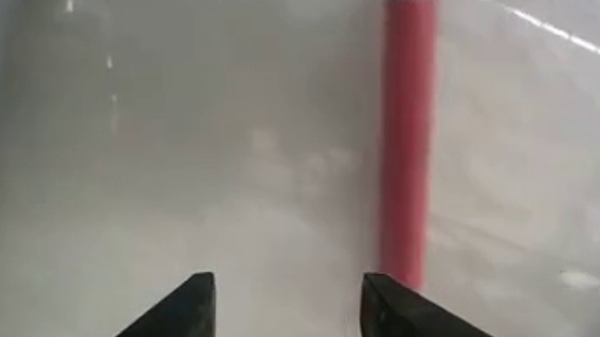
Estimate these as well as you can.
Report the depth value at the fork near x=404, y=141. Approximately 131 millimeters
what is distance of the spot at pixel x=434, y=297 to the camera Approximately 146 millimeters
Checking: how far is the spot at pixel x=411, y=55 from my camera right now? Approximately 125 millimeters
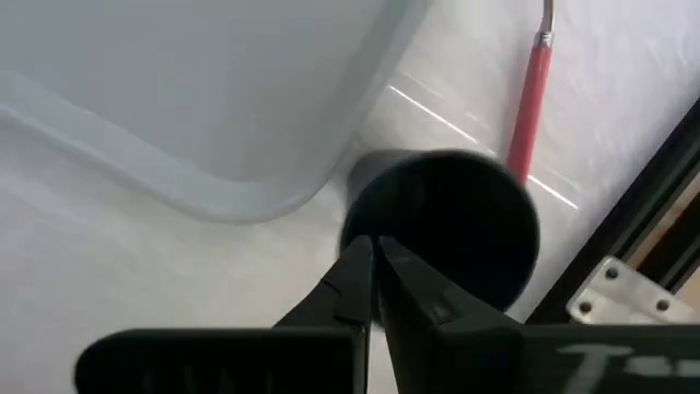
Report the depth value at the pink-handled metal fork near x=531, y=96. Approximately 208 millimeters
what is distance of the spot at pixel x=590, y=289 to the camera Approximately 232 millimeters
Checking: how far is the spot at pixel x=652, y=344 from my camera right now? Approximately 35 millimeters
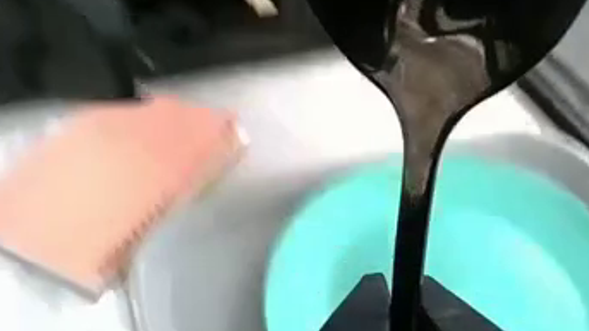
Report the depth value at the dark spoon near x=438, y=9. Approximately 80 millimeters
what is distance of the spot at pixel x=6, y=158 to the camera Approximately 457 millimeters
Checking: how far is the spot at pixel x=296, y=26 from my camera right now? Approximately 579 millimeters
